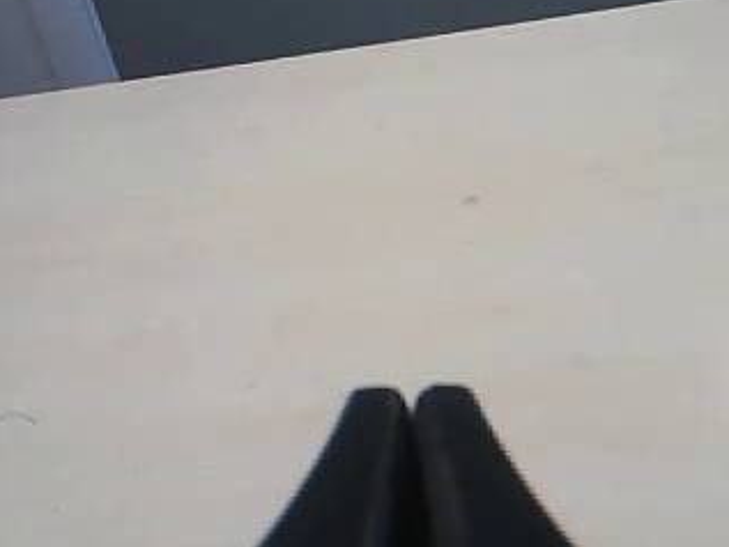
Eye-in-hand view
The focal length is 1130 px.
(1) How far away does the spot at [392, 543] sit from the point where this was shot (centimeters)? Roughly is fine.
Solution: About 9 cm.
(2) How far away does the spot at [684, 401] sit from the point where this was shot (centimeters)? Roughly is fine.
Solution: About 41 cm.
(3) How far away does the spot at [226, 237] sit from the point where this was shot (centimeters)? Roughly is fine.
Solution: About 56 cm.
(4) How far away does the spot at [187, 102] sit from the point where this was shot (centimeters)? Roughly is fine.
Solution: About 70 cm.
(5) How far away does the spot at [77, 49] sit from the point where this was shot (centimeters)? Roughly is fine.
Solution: About 105 cm.
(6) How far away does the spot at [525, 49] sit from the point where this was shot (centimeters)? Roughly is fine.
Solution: About 68 cm.
